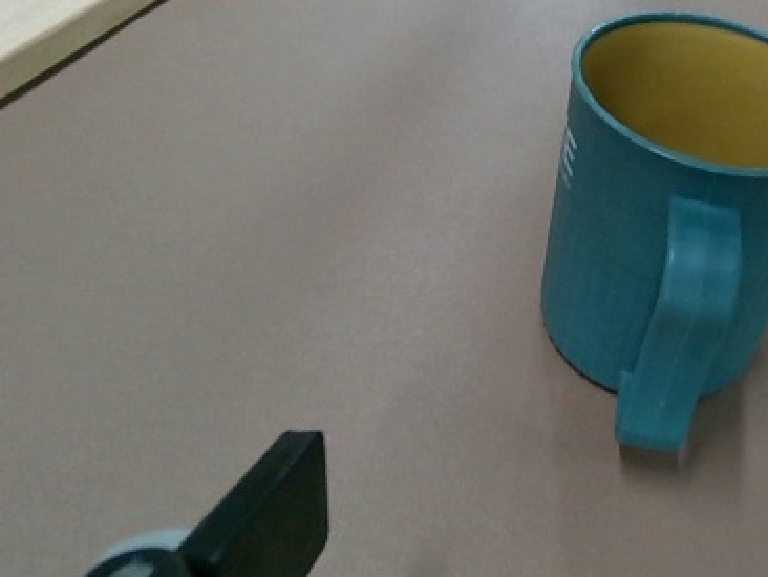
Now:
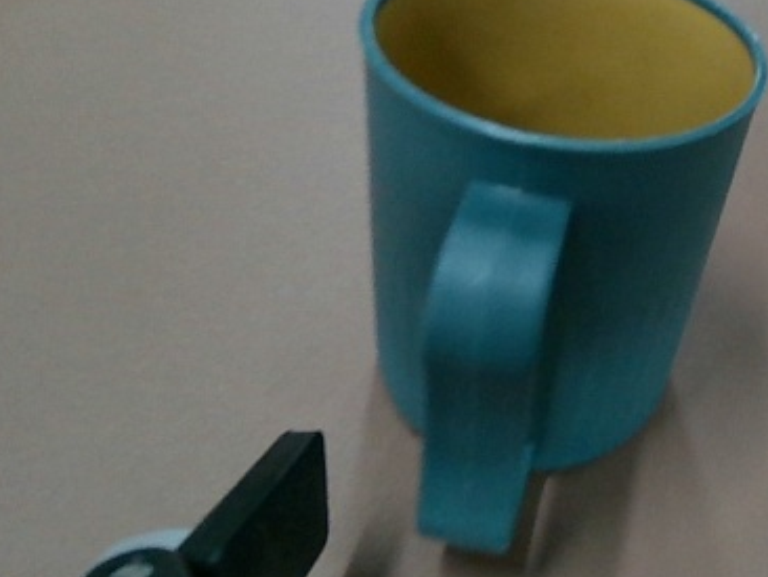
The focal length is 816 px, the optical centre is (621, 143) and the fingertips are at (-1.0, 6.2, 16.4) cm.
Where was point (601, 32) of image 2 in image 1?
[734, 78]
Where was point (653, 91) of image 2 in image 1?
out of view
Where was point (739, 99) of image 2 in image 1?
out of view
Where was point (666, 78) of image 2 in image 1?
out of view
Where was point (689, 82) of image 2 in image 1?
out of view
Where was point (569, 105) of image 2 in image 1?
[713, 134]
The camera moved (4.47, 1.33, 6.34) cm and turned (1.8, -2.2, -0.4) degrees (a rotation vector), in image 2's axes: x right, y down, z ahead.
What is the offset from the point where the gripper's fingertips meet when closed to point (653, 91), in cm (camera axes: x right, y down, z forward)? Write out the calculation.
In image 1: out of view, so can't triangulate
Estimated depth ≈ 19.7 cm
Right of the camera = (x - centre x) · depth / focal length = (653 - 621) · 19.7 / 816 = 0.8 cm
Down from the camera = (y - centre y) · depth / focal length = (91 - 143) · 19.7 / 816 = -1.3 cm
Offset = (right, down, depth) - fingertips = (0.8, -1.3, 19.7) - (-1.0, 6.2, 16.4) = (1.8, -7.5, 3.3) cm
Between the fingers? no
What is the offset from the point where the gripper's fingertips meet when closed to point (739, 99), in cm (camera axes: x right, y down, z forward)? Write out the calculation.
In image 1: out of view, so can't triangulate
Estimated depth ≈ 16.7 cm
Right of the camera = (x - centre x) · depth / focal length = (739 - 621) · 16.7 / 816 = 2.4 cm
Down from the camera = (y - centre y) · depth / focal length = (99 - 143) · 16.7 / 816 = -0.9 cm
Offset = (right, down, depth) - fingertips = (2.4, -0.9, 16.7) - (-1.0, 6.2, 16.4) = (3.4, -7.1, 0.3) cm
Between the fingers? no
